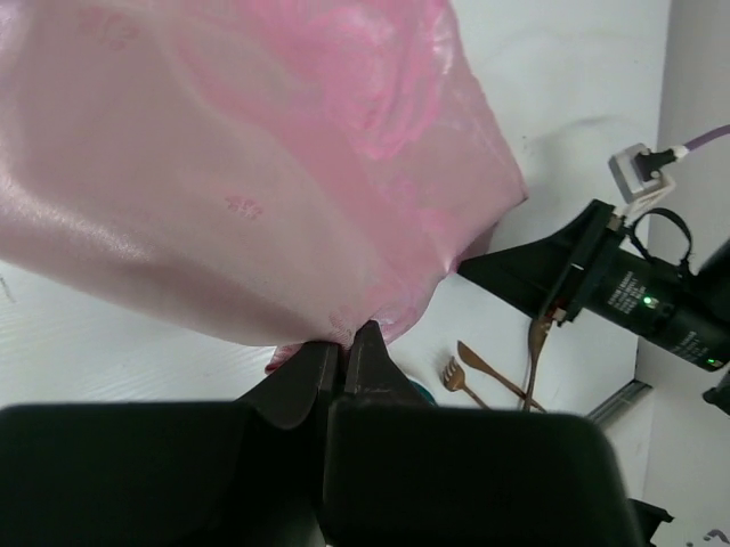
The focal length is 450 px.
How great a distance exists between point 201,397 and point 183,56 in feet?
0.682

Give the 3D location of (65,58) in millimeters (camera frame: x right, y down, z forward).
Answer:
(-131, -96, 194)

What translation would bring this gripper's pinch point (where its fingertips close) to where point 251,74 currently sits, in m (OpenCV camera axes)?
(-0.060, -0.136, 0.111)

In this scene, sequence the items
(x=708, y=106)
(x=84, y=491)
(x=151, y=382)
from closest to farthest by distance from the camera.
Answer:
(x=84, y=491) → (x=151, y=382) → (x=708, y=106)

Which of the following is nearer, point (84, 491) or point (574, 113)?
point (84, 491)

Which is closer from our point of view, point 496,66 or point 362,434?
point 362,434

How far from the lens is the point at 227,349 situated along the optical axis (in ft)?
0.997

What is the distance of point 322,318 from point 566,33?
460 mm

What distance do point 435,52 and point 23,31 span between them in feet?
0.899

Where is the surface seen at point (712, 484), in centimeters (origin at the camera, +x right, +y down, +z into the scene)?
(58.0, 34.7, 74.2)

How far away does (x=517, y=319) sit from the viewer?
1.650ft

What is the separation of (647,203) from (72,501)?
16.06 inches

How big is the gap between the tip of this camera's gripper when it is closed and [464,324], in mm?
322

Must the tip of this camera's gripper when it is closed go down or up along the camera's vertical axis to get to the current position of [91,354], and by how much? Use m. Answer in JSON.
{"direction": "down", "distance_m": 0.028}

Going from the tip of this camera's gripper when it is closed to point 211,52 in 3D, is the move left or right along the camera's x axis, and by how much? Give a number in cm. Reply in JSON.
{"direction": "left", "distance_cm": 7.8}

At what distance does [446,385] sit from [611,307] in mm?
177

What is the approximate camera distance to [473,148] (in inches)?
15.80

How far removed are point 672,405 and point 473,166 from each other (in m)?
0.638

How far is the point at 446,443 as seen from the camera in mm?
32

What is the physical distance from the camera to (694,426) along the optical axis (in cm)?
73.9

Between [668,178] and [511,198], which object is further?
[511,198]

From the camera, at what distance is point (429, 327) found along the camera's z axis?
0.423 metres

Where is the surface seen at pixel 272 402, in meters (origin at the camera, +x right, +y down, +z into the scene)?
(-0.016, 0.022, 0.078)

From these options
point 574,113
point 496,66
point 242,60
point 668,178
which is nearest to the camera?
point 242,60

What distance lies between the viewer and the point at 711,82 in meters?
0.600

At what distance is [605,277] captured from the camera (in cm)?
33.5

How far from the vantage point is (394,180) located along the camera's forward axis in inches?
13.88
